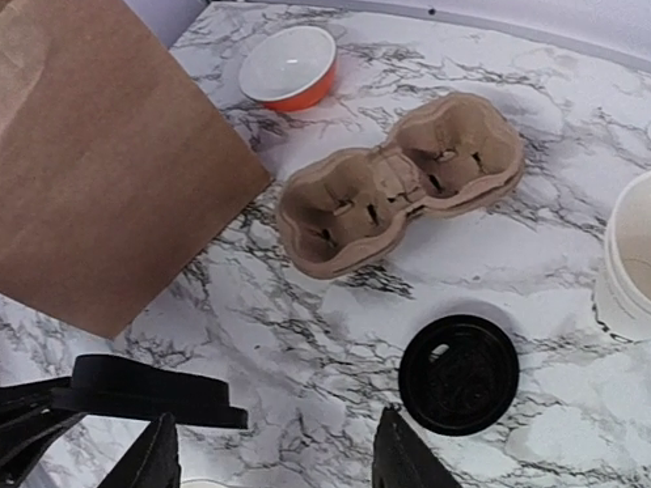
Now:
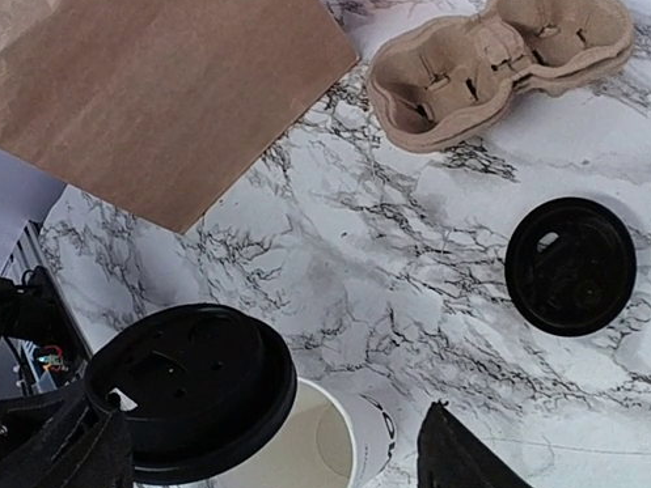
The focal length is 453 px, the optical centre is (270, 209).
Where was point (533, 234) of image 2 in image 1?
[426, 346]
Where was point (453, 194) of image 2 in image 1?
[354, 311]
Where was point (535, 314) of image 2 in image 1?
[426, 418]
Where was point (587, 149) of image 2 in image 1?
[478, 266]
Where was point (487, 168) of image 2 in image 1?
[386, 286]
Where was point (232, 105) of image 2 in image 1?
[155, 227]
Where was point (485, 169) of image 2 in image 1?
[383, 287]
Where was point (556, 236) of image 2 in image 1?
[446, 347]
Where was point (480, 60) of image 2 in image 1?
[378, 192]
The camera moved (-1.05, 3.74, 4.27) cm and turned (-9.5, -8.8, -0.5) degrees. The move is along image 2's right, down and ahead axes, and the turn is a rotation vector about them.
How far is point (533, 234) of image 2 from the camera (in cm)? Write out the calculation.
Same point in image 1: (426, 346)
Lens distortion: too large to triangulate
Estimated depth ≈ 26.6 cm
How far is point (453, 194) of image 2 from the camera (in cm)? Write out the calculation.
Same point in image 1: (354, 311)
Lens distortion: too large to triangulate
Estimated depth ≈ 32.5 cm
